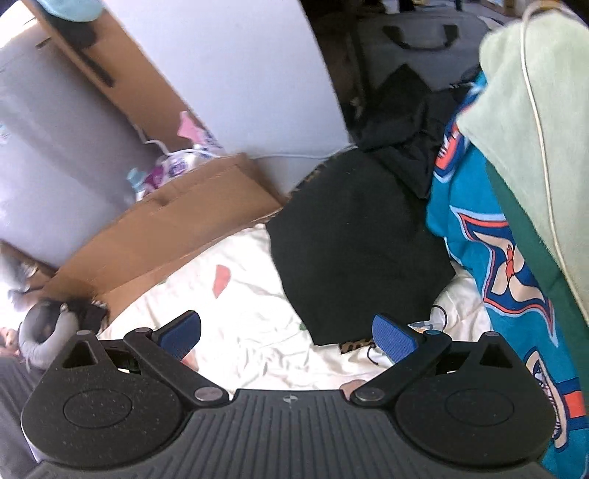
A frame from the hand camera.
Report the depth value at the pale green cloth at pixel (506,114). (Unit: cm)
16.0
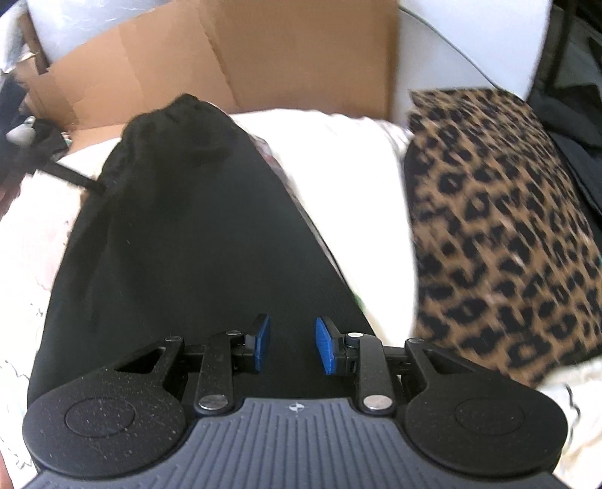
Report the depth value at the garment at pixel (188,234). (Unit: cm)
24.4
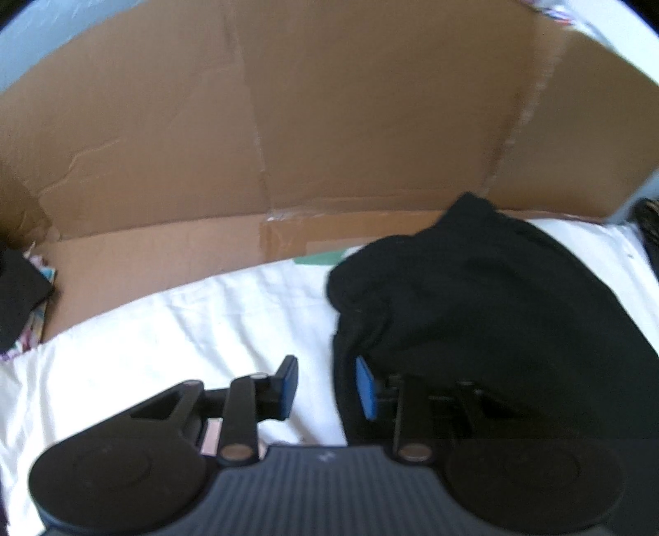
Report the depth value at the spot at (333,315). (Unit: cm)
22.2
